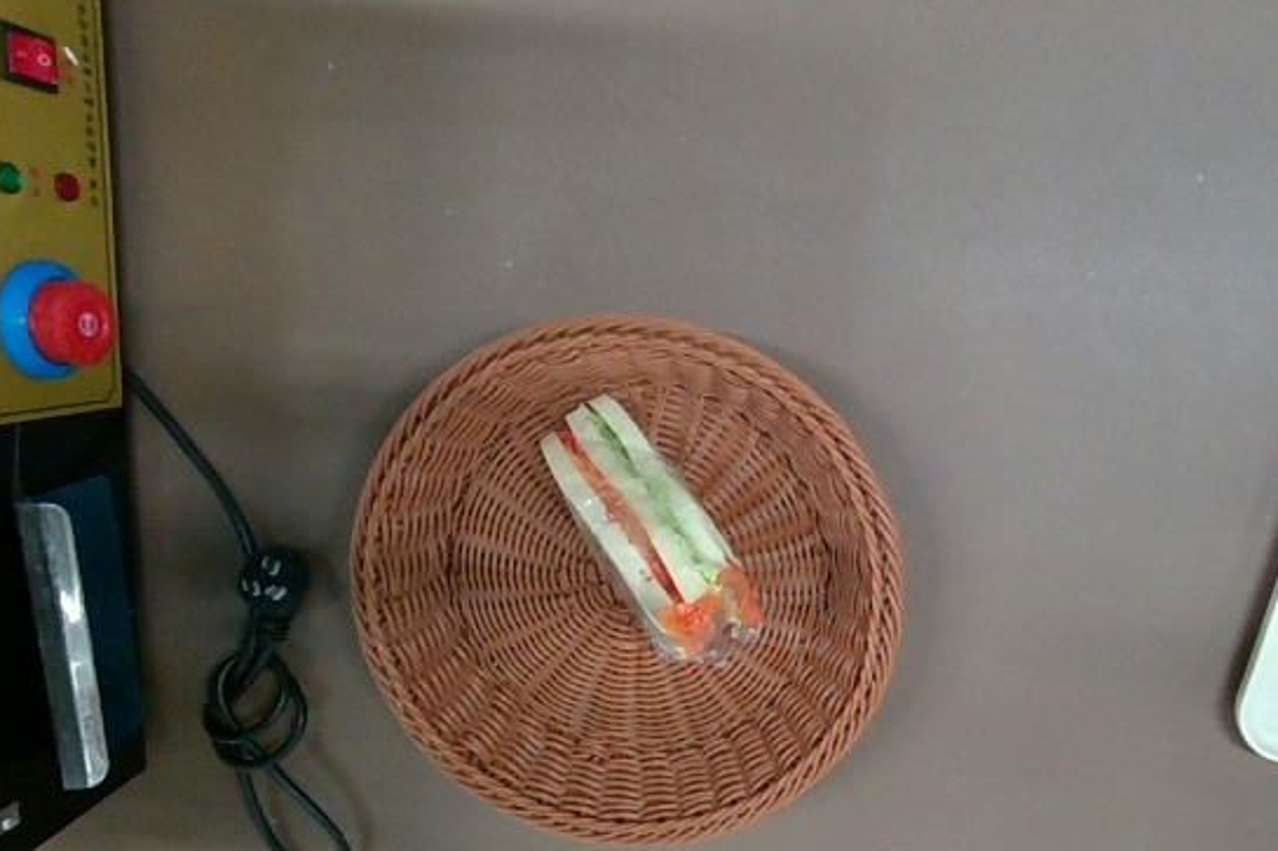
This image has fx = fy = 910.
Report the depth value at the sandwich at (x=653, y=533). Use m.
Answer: roughly 0.421 m
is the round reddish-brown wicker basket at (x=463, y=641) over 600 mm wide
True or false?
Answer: false
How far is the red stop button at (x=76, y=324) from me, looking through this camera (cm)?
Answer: roughly 45.9 cm
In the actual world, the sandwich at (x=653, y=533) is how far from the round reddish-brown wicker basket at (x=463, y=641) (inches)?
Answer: roughly 7.0 in
